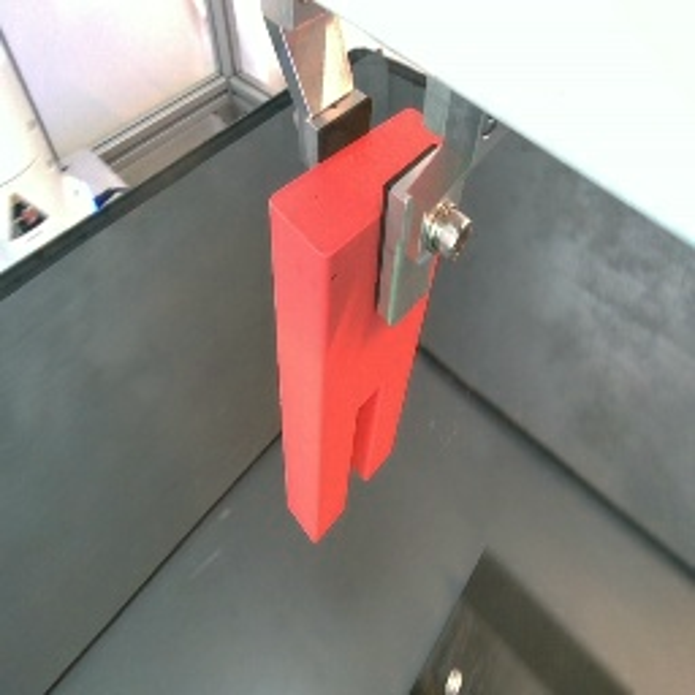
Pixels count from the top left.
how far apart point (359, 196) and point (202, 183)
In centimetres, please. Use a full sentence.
The distance separating point (359, 196) and point (202, 183) is roughly 31.5 centimetres.
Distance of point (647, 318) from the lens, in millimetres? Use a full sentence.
The estimated depth of point (647, 318) from the camera is 383 millimetres.
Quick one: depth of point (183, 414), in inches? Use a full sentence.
From the viewpoint of this photo, point (183, 414) is 15.3 inches away.
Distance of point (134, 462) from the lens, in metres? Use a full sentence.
Seen from the camera, point (134, 462) lies at a depth of 0.365 metres.
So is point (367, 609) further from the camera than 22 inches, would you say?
no
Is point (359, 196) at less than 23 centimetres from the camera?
yes
